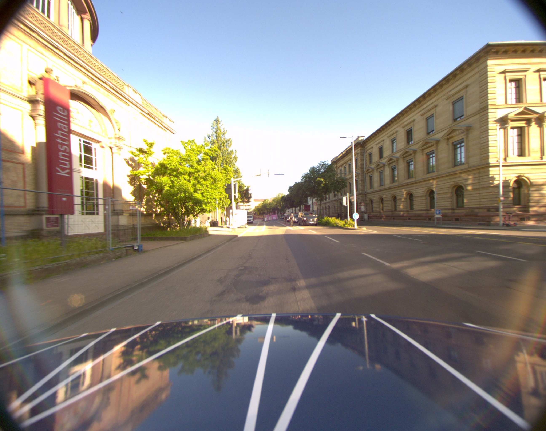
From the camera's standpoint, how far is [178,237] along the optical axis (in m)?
12.4

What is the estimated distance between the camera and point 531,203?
697 inches

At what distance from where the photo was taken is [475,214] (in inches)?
746

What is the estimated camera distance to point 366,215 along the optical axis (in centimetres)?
3888

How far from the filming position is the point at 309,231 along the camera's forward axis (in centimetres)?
1790

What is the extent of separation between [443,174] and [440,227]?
23.0 feet

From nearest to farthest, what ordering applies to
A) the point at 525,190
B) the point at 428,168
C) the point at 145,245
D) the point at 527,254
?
the point at 527,254
the point at 145,245
the point at 525,190
the point at 428,168

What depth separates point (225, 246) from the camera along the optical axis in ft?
37.8

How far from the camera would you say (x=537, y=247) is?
7.86m

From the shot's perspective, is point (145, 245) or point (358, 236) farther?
point (358, 236)

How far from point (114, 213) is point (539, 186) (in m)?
34.5

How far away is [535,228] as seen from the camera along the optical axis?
1605 centimetres

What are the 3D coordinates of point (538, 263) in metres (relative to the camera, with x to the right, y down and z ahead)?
(7.75, 1.34, 5.62)

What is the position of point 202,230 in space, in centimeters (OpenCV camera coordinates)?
(-559, 99, 1494)

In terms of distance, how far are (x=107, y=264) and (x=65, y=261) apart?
3.70ft

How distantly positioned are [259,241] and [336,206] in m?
45.0

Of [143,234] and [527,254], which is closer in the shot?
[527,254]

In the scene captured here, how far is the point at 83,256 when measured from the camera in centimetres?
604

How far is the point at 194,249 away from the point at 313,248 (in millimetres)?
5966

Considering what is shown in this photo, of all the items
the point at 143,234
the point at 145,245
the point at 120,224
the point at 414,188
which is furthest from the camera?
the point at 414,188

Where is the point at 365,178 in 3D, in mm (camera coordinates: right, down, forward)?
(19070, -8150, 39966)

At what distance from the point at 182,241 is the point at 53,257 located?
247 inches

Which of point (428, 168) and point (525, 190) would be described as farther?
point (428, 168)
